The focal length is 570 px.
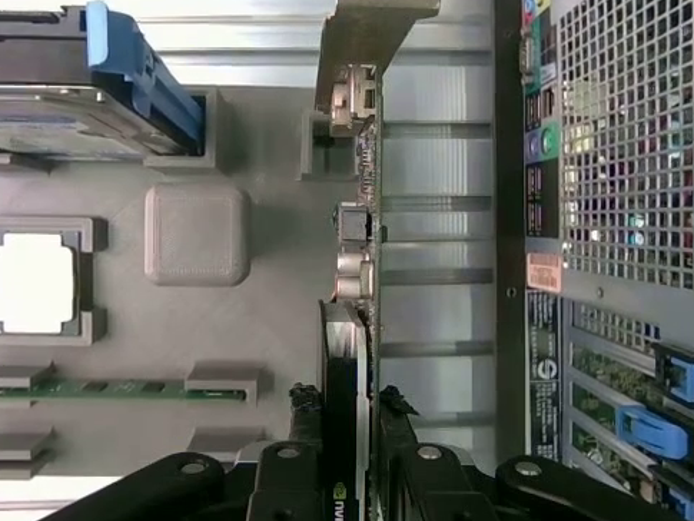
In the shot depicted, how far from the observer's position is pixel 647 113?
190 millimetres

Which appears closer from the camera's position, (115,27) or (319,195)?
(115,27)

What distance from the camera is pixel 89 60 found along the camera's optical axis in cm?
13.3

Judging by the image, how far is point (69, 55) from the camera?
140 mm

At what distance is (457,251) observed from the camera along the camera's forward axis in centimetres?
31.1

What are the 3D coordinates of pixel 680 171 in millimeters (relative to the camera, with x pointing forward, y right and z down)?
(174, 102, -27)

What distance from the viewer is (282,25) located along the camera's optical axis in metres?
0.296

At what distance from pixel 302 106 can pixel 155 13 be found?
0.310ft

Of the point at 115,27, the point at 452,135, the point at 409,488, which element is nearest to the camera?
the point at 409,488

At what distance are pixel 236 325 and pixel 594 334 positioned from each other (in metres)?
0.172

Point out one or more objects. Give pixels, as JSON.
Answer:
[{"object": "bracket", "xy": [369, 15]}]

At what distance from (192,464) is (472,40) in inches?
10.74

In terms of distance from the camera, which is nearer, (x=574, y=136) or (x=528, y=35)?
(x=574, y=136)

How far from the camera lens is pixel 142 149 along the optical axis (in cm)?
24.1

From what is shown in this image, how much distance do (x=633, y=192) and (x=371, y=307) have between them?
4.52 inches

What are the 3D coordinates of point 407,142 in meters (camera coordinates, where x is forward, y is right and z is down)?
(0.305, 0.032, -0.064)

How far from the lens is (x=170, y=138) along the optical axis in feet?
0.710

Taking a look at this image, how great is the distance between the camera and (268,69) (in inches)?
11.72
